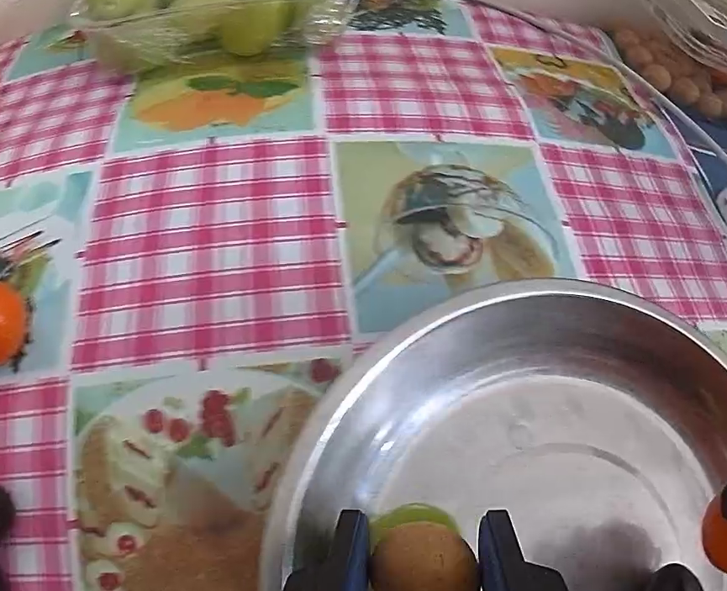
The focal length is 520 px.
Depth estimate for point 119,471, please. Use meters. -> 0.177 m
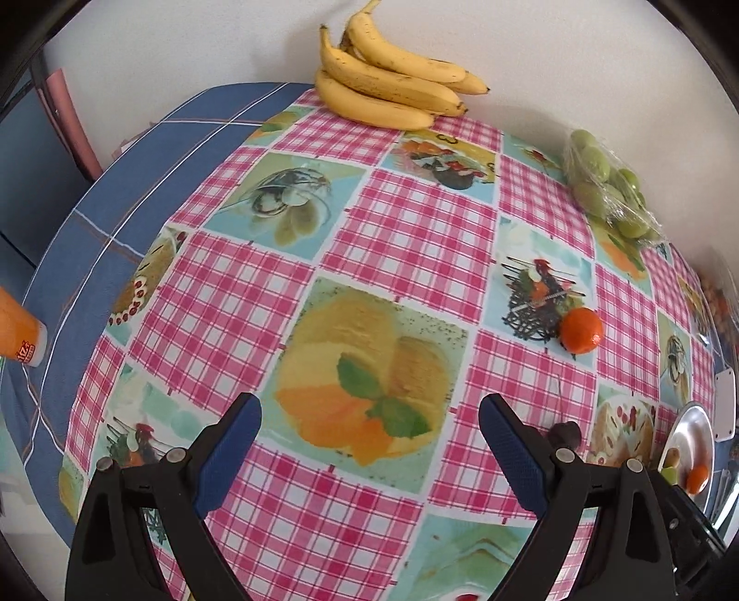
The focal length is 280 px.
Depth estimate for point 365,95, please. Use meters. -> 0.267 m
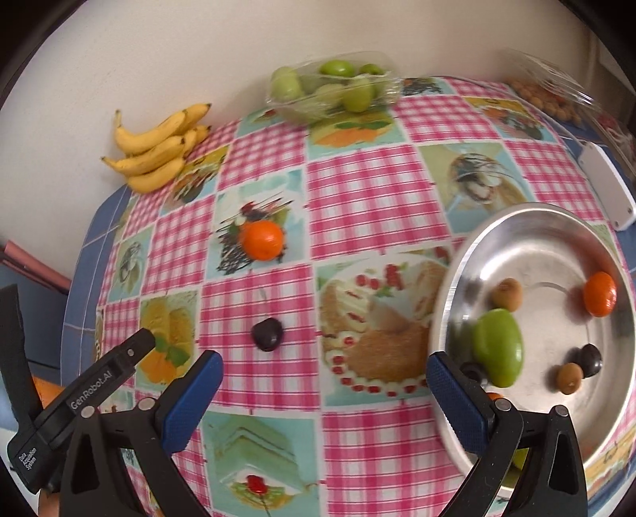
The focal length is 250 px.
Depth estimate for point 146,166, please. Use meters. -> 0.315 m
